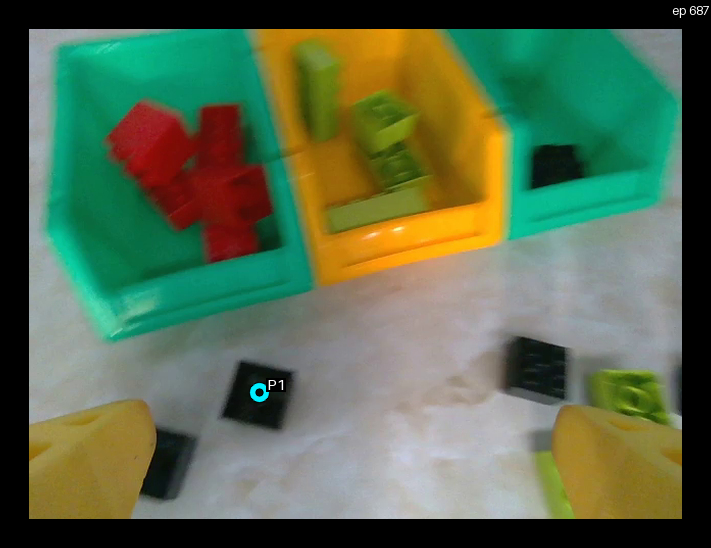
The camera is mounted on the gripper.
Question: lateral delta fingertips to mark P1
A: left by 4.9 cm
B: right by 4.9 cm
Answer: A

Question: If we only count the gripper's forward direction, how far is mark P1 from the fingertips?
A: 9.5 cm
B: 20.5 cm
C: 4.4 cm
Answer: A

